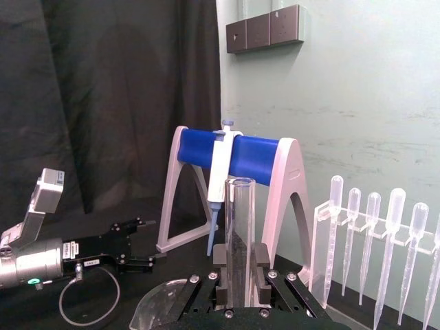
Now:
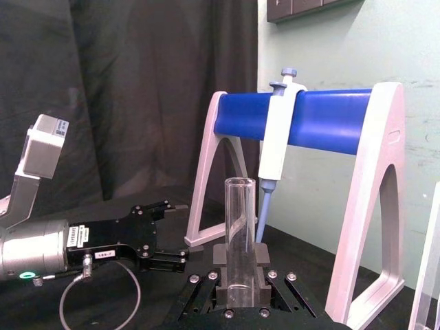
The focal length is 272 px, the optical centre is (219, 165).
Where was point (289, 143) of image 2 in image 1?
[230, 174]
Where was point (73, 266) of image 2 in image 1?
[67, 272]
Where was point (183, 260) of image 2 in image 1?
[151, 264]
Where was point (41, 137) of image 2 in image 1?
[48, 187]
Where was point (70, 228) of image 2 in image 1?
[64, 244]
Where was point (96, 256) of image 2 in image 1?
[85, 264]
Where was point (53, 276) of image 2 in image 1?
[51, 281]
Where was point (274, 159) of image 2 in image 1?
[218, 187]
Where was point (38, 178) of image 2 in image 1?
[44, 213]
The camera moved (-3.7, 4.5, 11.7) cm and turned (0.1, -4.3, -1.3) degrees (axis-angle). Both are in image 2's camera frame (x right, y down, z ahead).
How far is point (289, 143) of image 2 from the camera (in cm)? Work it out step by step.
In image 1: (230, 174)
Lens distortion: small
With the camera's turn undone = (230, 174) rotated by (-0.1, 4.3, 1.3) degrees = (250, 175)
Disparity in x = 250 - 289 = -39 px
Pixels from centre = 250 - 219 = 31 px
Depth = (focal length × move right - pixels from centre × move ahead) / disparity = (272 × (-3.7) - 31 × 11.7) / (-39) = (-1006.4 - 362.7) / (-39) = -1369.1 / (-39) = 35.1 cm
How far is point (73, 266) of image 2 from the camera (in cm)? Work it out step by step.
In image 1: (67, 272)
Lens distortion: small
With the camera's turn undone = (67, 272) rotated by (-0.1, 4.3, 1.3) degrees = (90, 265)
Disparity in x = 90 - 73 = 17 px
Pixels from centre = 90 - 219 = -129 px
Depth = (focal length × move right - pixels from centre × move ahead) / disparity = (272 × (-3.7) - (-129) × 11.7) / 17 = (-1006.4 - (-1509.3)) / 17 = 502.9 / 17 = 29.6 cm
